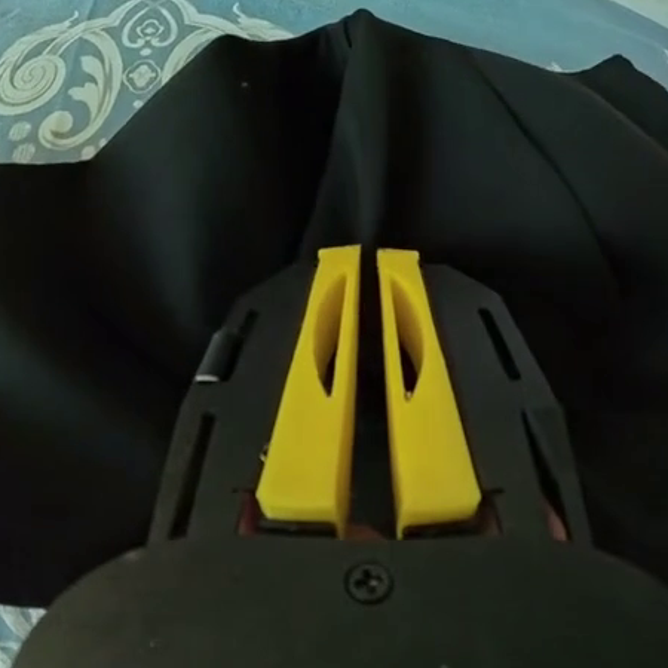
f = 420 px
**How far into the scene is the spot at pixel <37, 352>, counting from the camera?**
approximately 0.143 metres

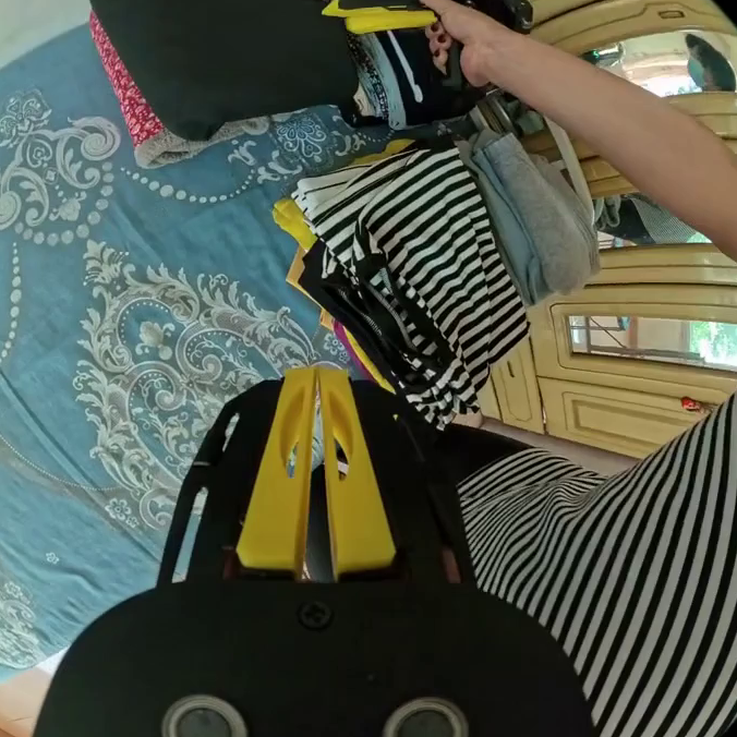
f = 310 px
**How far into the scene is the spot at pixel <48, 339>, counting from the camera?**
approximately 0.268 metres

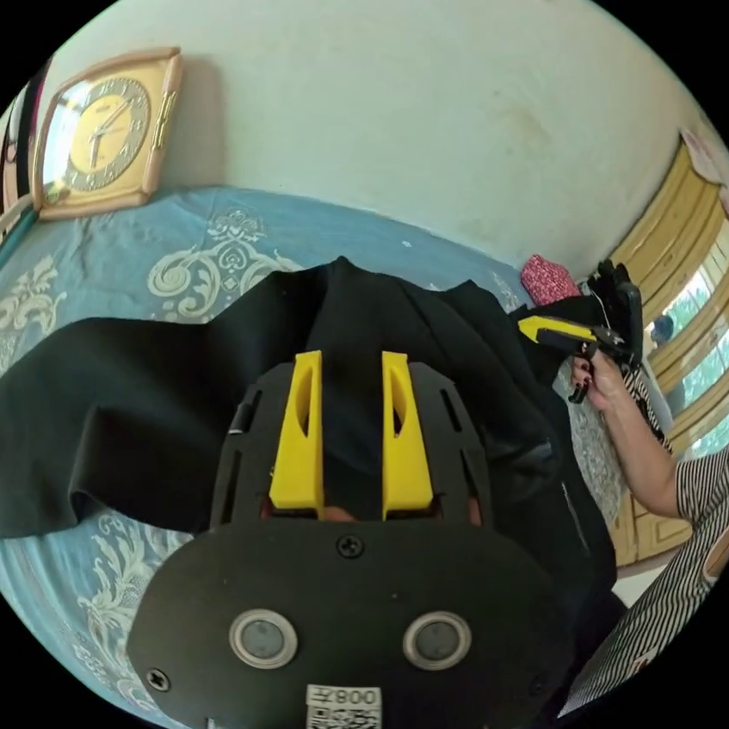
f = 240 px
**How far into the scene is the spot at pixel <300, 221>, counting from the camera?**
approximately 0.433 metres

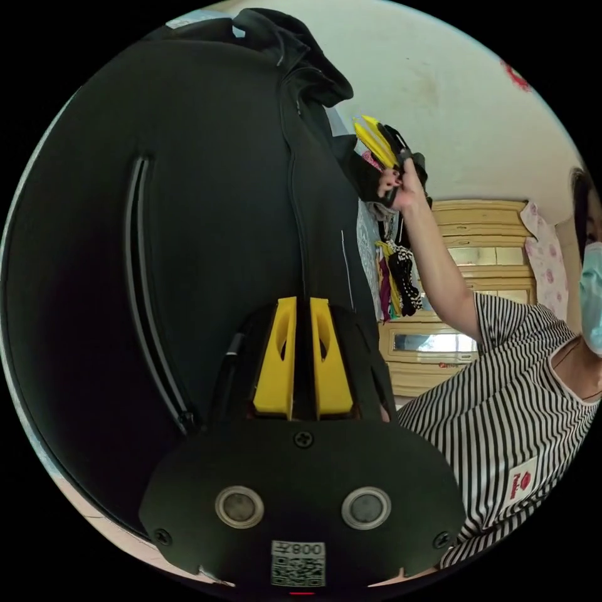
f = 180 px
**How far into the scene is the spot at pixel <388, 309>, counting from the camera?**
approximately 0.907 metres

